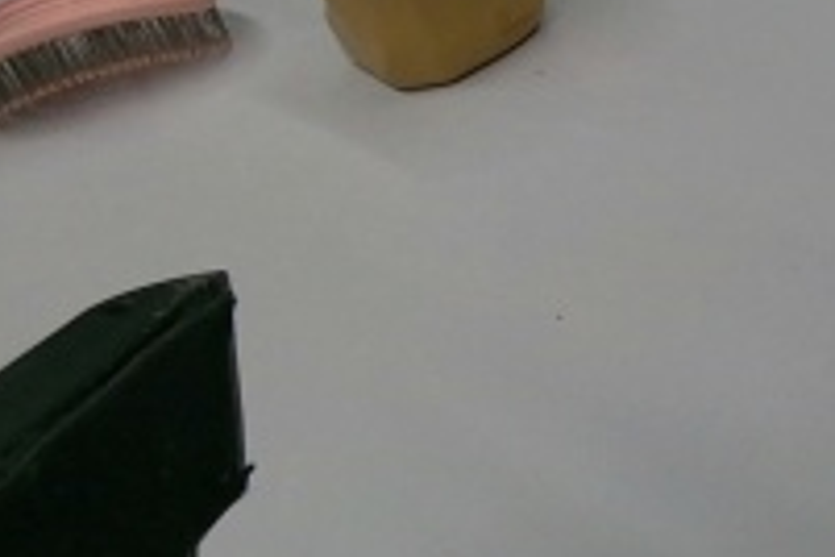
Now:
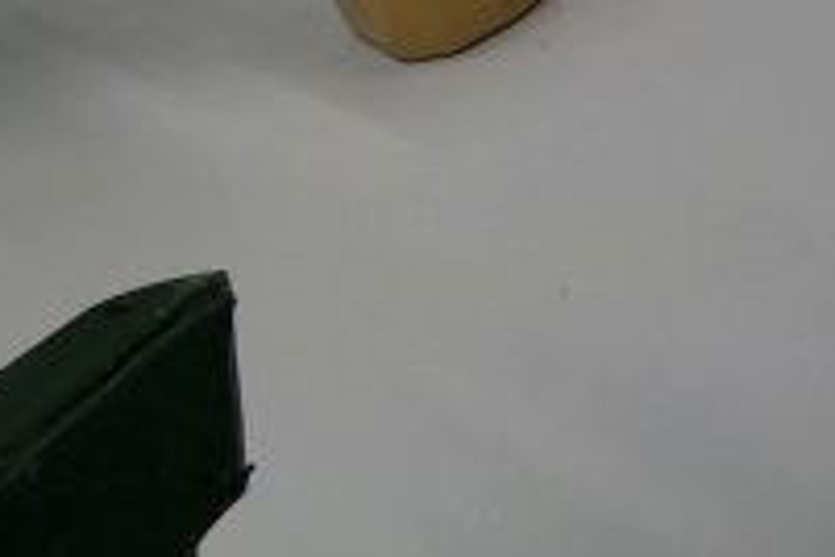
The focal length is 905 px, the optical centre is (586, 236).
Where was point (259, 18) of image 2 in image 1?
[259, 48]
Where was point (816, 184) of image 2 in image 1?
[806, 211]
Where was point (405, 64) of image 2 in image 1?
[403, 93]
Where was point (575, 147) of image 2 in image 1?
[570, 175]
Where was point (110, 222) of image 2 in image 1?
[110, 250]
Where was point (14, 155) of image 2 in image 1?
[16, 184]
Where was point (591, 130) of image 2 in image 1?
[586, 158]
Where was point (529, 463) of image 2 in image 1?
[524, 488]
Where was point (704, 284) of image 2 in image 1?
[696, 310]
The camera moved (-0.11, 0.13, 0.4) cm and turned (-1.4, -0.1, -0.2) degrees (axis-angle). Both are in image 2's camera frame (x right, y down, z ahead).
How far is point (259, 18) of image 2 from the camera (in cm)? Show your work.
In image 1: (259, 48)
Lens distortion: small
With the camera's turn undone = (259, 48) rotated by (1.4, 0.1, 0.2) degrees = (260, 24)
Parallax in y = 24 − 18 = 6 px, too small to triangulate
Depth ≈ 38.9 cm
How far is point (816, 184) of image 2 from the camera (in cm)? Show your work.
In image 1: (806, 211)
Lens distortion: small
With the camera's turn undone = (806, 211) rotated by (1.4, 0.1, 0.2) degrees = (808, 190)
Parallax in x = 808 − 816 = -8 px, too small to triangulate
Depth ≈ 25.5 cm
